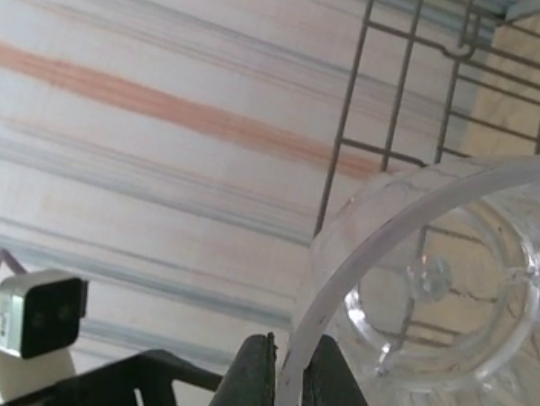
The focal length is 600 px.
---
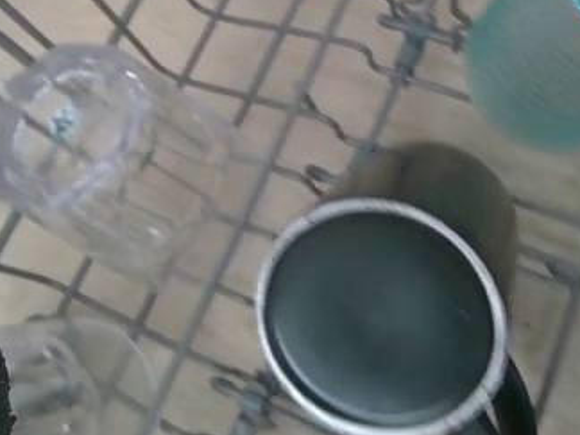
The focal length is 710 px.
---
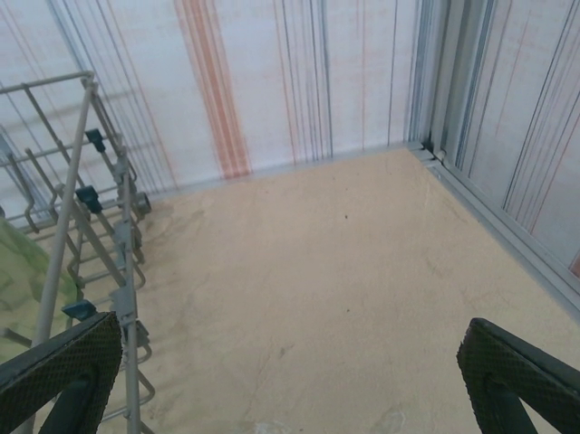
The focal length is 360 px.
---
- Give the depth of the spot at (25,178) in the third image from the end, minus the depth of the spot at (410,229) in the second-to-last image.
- 54.0 centimeters
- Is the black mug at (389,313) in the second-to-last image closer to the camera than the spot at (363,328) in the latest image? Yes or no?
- yes
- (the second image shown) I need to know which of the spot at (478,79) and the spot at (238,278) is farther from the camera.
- the spot at (238,278)
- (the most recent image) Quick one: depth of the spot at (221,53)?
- 41.2 centimeters
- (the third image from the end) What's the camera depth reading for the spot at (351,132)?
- 80.5 centimeters
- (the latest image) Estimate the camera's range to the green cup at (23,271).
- 22.8 centimeters
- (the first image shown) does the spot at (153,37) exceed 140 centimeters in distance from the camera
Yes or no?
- no
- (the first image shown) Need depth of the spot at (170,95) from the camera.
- 76.6 centimeters
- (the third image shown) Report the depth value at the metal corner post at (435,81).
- 46.2 centimeters
